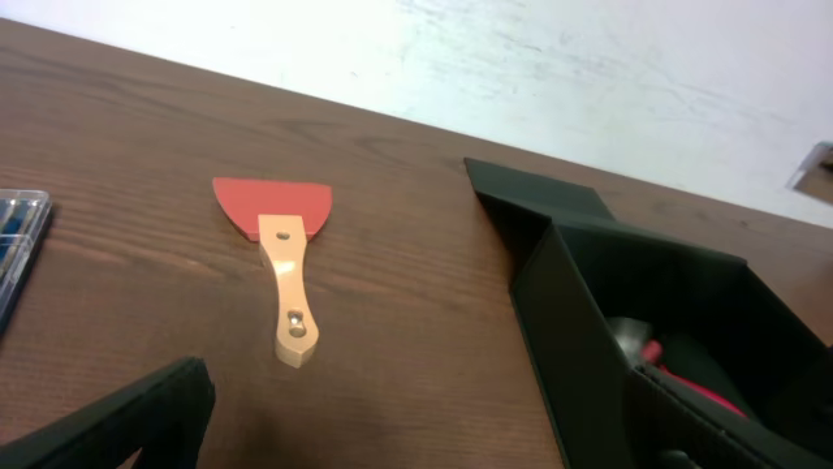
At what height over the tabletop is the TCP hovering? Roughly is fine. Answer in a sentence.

I'd estimate 6 in.

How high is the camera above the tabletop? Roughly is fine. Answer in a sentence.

The camera is at 9 in.

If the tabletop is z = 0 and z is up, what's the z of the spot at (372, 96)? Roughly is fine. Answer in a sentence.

Its height is 1 in.

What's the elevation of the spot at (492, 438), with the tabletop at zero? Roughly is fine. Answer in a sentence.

It's 0 in up.

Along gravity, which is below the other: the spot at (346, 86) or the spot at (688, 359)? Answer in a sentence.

The spot at (688, 359) is lower.

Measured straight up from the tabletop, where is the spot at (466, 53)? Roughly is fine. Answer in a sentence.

Its height is 4 in.

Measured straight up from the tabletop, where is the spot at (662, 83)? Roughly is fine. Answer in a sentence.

Its height is 6 in.

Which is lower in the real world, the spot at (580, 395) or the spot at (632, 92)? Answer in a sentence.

The spot at (580, 395) is lower.

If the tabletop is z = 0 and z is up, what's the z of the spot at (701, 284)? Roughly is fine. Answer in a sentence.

Its height is 2 in.

